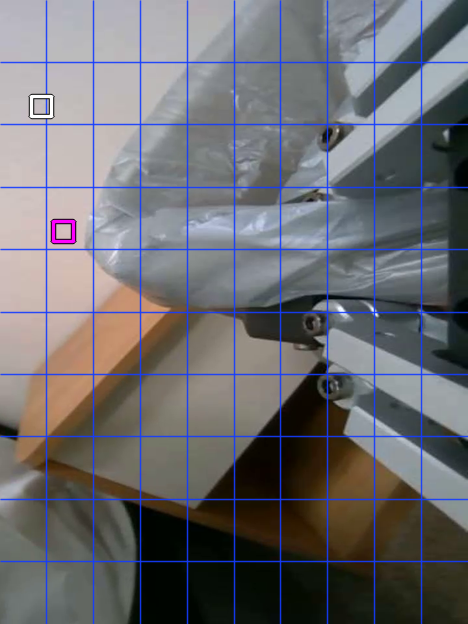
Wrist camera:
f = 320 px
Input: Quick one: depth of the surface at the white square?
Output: Around 561 mm
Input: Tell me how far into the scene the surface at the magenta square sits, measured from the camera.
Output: Around 594 mm
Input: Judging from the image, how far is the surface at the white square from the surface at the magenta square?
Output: Around 217 mm
